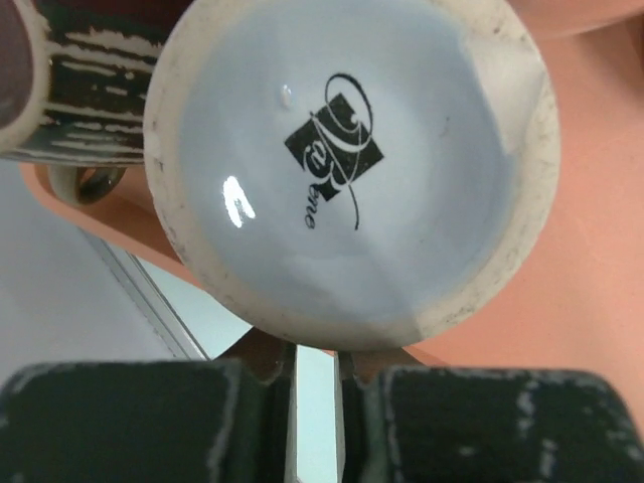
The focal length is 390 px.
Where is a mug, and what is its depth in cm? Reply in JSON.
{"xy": [352, 156], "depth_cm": 7.4}
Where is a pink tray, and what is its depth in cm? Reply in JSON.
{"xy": [571, 311], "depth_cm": 16.3}
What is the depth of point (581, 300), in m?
0.161
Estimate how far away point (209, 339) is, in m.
0.220
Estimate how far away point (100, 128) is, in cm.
8.9
